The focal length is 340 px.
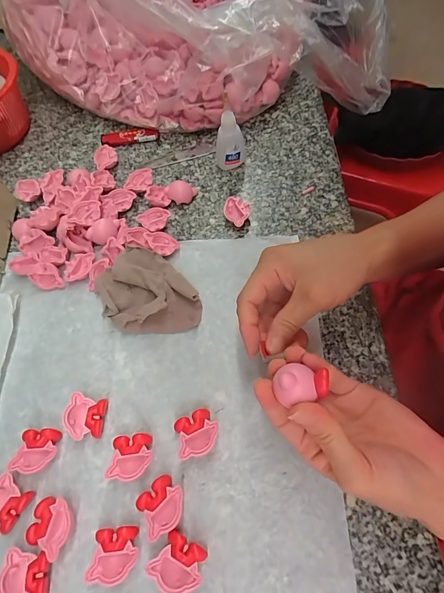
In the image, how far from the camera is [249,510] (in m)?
0.27

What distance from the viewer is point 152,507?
0.847ft

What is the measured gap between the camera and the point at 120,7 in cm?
40.7

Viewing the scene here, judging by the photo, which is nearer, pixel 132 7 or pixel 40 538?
pixel 40 538

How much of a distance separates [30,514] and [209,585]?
0.497 feet

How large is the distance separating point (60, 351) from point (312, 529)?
0.27 meters

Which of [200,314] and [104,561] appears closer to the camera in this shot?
[104,561]

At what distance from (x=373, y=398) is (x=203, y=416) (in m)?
0.13

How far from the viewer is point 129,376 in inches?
12.47

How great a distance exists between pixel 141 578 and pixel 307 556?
0.12 m

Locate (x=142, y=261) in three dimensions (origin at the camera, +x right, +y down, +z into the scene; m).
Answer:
(-0.082, -0.035, 0.349)

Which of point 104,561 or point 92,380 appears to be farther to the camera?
point 92,380

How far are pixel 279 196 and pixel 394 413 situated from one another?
26.1 cm

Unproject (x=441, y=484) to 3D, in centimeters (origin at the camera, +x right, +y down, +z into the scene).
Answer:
(13.1, 11.3, 20.4)

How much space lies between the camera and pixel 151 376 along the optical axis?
31.5cm

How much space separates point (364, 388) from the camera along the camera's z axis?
242 millimetres

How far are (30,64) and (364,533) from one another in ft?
2.16

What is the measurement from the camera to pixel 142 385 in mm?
312

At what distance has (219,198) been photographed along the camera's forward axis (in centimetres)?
40.2

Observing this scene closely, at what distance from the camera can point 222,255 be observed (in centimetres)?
36.4

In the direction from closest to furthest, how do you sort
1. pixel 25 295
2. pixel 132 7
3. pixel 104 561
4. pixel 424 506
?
pixel 424 506
pixel 104 561
pixel 25 295
pixel 132 7

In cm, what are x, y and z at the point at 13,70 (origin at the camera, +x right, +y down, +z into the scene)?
(-26.1, -28.3, 42.7)

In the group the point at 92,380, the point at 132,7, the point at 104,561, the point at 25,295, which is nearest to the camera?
the point at 104,561
